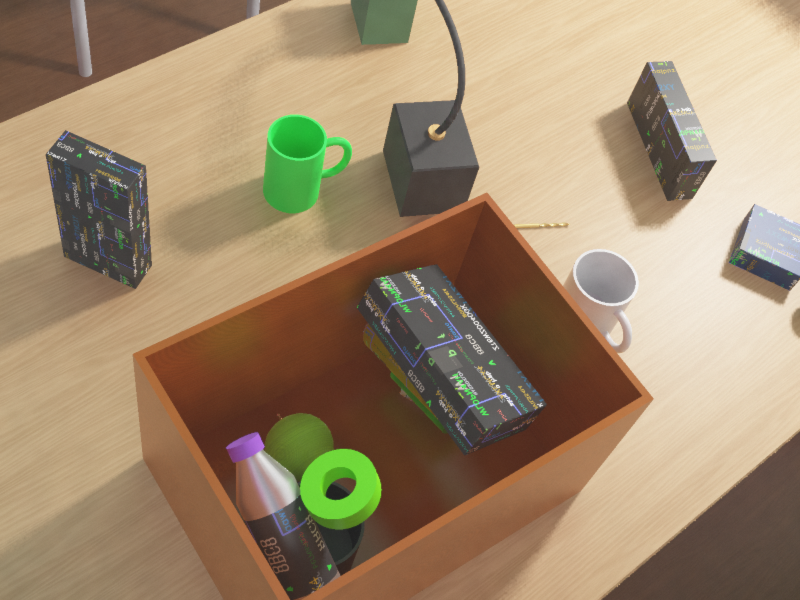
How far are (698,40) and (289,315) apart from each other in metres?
0.86

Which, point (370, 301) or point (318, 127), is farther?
point (318, 127)

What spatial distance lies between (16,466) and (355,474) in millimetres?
373

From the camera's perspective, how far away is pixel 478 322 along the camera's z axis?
1.04 metres

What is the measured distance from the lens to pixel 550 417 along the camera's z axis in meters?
1.13

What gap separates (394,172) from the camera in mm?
1314

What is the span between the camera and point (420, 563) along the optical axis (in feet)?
3.12

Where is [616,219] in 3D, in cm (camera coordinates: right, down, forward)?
(27.3, -10.1, 136.4)

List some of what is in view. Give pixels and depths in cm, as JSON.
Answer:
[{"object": "mug", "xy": [605, 286], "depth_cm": 127.2}]

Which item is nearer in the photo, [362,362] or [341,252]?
[362,362]

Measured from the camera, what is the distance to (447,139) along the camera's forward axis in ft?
4.16

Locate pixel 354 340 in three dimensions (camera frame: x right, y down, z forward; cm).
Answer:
(-4.9, 4.3, 115.4)

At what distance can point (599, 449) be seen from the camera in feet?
3.34

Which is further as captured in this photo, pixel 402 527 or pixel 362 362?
pixel 362 362

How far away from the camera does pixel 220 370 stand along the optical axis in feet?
3.35

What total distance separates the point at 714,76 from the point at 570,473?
750mm

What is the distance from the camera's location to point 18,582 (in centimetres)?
101.5

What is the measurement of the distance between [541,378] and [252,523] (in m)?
0.35
